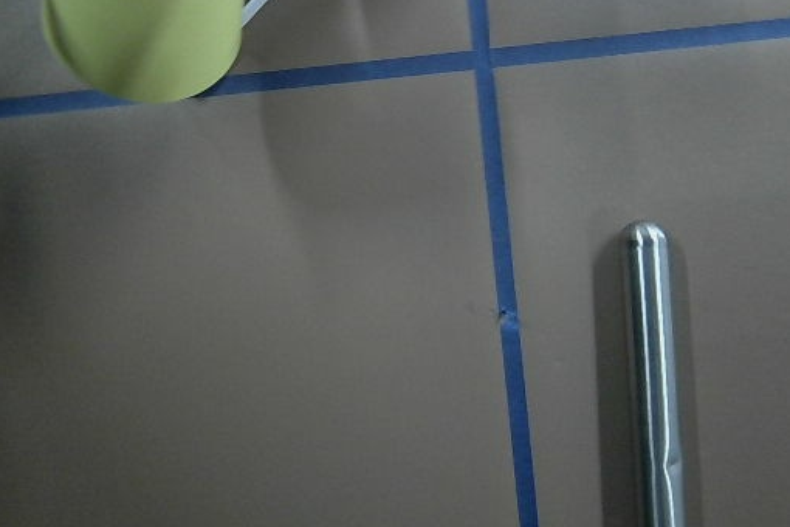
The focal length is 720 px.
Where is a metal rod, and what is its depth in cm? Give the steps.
Position in the image: (648, 248)
Edge pixels: (635, 388), (675, 385)
Apparent size = sqrt((675 - 635)^2 + (388 - 385)^2) = 40 px
True size ≈ 2.0 cm
Depth = focal length * true size / apparent size = 720 * 2.0 / 40 = 36.0 cm
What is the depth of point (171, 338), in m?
0.37
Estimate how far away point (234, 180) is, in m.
0.37
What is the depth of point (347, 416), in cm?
37.3
